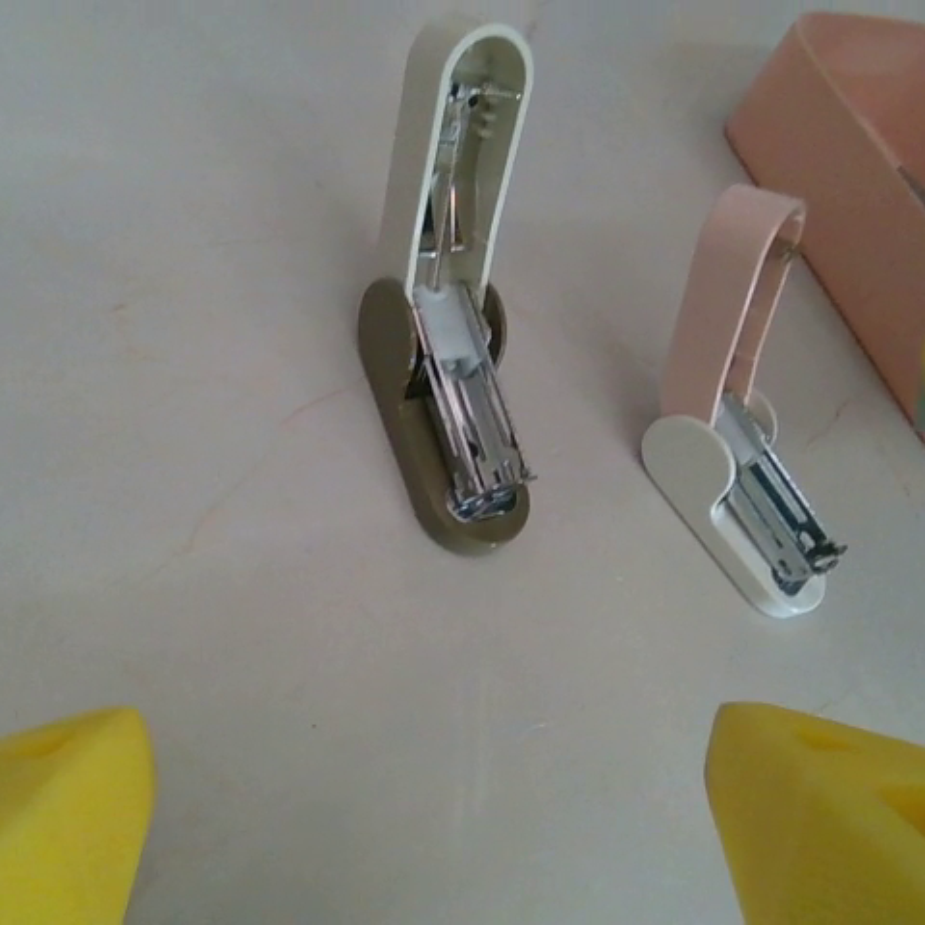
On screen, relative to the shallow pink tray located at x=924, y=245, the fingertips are lower.
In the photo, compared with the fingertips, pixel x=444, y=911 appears lower.
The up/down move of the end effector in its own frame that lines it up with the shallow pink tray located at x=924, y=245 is 1.1 inches up.
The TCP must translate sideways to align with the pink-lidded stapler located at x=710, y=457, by 2.8 inches right.
